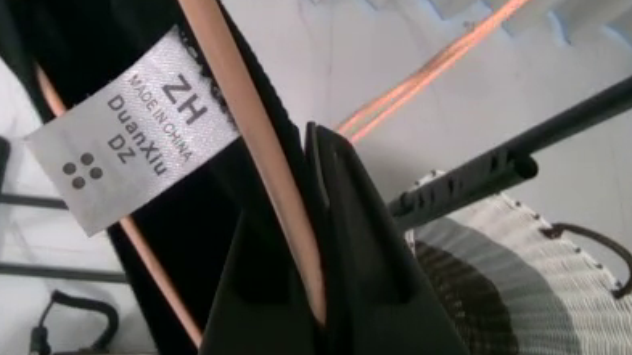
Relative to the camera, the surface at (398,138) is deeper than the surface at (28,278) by 32.1 cm.
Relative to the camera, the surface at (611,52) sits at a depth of 153.9 cm.
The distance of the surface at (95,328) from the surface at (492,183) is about 81.6 cm.
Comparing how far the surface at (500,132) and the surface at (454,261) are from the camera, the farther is the surface at (500,132).
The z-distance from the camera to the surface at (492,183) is 52.0 cm.
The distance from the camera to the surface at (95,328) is 98.9 cm.
